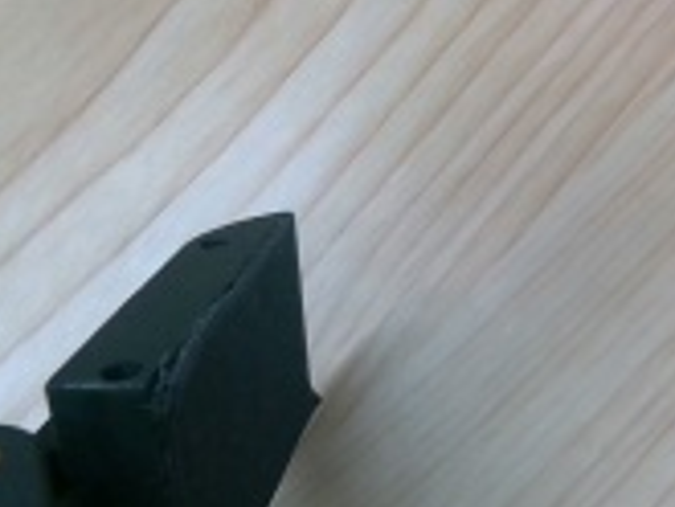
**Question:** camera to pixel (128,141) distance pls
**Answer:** Around 13.2 cm.

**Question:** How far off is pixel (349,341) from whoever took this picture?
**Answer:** 11.4 cm, roughly.

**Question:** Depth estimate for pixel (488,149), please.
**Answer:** It's roughly 12.3 cm from the lens.

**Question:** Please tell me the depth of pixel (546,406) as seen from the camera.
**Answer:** 10.6 cm.

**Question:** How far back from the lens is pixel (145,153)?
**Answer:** Approximately 13.1 cm.

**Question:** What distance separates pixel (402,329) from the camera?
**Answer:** About 11.3 cm from the camera.

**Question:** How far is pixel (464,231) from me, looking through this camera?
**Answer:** The camera is 11.8 cm from pixel (464,231).

